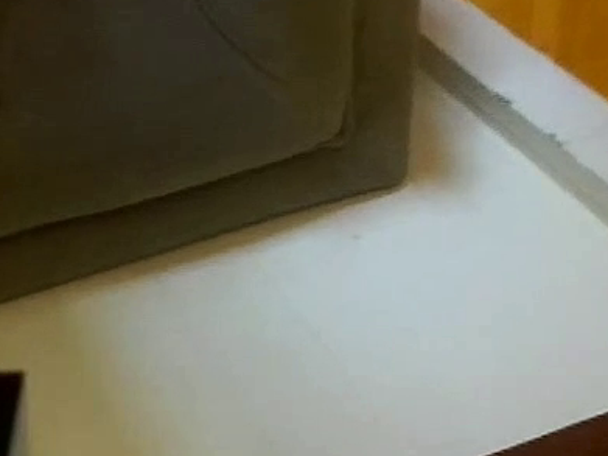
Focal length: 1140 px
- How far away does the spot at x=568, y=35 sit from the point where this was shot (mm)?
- Around 2244 mm.
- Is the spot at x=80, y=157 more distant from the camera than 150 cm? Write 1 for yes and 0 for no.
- 0
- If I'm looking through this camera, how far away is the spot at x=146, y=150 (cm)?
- Somewhere near 86.1 cm.
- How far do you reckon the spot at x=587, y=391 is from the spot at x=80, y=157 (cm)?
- About 39.8 cm.
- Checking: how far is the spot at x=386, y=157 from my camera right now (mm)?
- About 997 mm.
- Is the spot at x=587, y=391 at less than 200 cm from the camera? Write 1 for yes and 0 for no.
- 1
